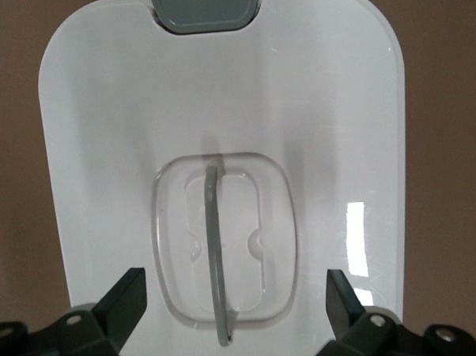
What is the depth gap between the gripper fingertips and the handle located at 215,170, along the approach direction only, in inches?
1.3in
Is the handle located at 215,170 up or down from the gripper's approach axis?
Up
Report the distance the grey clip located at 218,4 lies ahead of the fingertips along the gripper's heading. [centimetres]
1.8cm
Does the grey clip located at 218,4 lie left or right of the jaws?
Left
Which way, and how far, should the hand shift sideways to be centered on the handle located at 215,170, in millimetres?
15mm to the left
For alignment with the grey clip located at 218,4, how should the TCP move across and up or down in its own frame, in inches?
0.4in to the left, 6.0in up
